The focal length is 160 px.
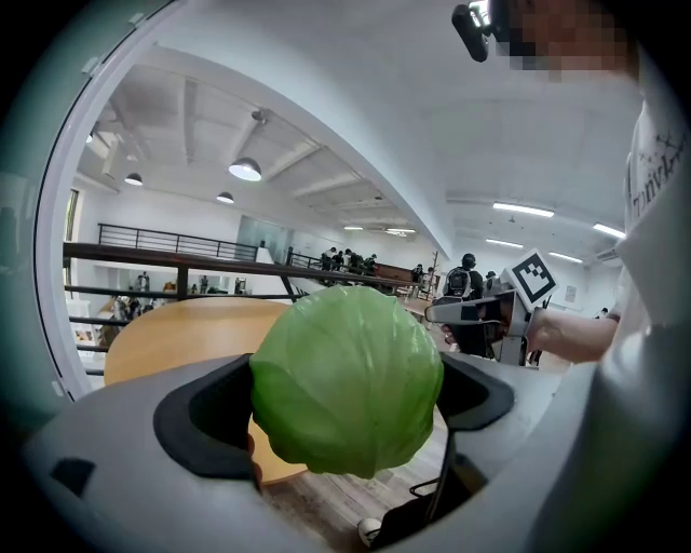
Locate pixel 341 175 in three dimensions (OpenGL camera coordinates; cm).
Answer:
(-12.8, 302.1, -459.0)

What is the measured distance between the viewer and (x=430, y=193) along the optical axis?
302.3 centimetres

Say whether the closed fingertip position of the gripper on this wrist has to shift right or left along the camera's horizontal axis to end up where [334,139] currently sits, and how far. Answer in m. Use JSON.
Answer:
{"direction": "left", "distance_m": 0.115}

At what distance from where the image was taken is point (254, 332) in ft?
2.099

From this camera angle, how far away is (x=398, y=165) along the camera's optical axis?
6.495 feet

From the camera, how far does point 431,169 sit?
279.9 centimetres

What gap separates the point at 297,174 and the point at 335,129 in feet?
14.983

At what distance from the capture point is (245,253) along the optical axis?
5.880 meters

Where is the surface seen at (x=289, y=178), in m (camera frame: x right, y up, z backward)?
(-2.019, 3.415, -5.233)

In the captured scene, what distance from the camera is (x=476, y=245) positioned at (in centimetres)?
530.8

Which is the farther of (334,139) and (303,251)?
(303,251)

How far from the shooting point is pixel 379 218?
21.672 ft

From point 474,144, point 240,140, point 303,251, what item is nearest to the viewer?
point 474,144

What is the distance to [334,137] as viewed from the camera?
3.967ft

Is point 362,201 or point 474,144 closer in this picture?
point 474,144

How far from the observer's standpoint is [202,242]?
450.7 cm

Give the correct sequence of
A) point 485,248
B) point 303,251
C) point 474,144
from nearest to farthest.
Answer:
point 474,144 → point 485,248 → point 303,251

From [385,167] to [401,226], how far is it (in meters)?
5.098

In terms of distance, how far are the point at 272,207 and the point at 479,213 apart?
7.530 m

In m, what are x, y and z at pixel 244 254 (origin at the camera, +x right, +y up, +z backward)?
(-4.020, 0.748, -5.842)

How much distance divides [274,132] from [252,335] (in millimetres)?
4449

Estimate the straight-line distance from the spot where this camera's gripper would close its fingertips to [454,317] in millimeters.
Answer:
172

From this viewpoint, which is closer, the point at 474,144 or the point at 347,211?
the point at 474,144

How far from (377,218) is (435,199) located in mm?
3455

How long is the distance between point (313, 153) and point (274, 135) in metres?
1.097

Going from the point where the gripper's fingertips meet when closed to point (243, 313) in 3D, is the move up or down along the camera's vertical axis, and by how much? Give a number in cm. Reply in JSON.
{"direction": "down", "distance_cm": 16.5}

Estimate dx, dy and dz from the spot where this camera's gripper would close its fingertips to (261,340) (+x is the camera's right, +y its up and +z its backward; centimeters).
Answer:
(-35.1, -22.3, -48.5)
